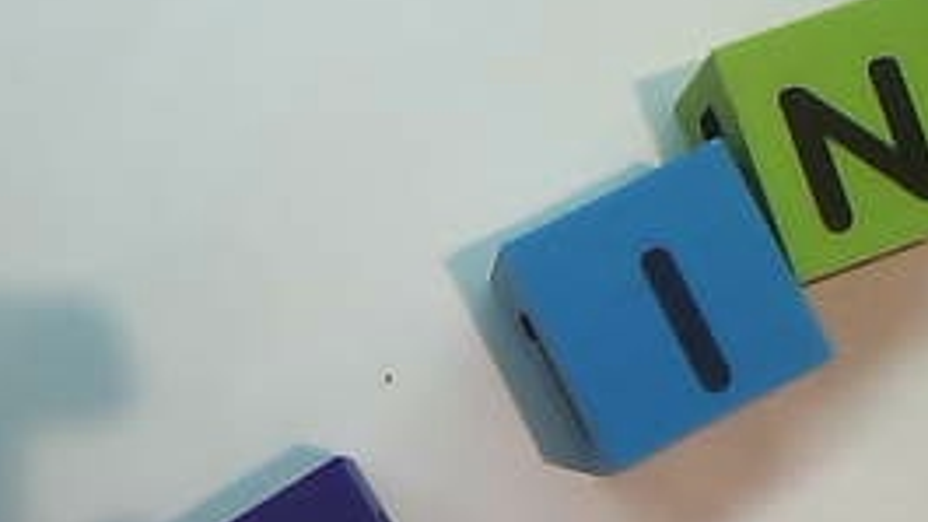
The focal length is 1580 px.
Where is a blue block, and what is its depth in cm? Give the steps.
Pixel: (656, 296)
Edges: (551, 364), (776, 243)
Apparent size = √((776 − 551)² + (364 − 243)²) = 255 px
Actual size ≈ 5.1 cm
Depth = focal length × actual size / apparent size = 1580 × 5.1 / 255 = 31.6 cm
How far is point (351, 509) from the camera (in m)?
0.302
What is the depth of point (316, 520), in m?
0.301
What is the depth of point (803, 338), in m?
0.315
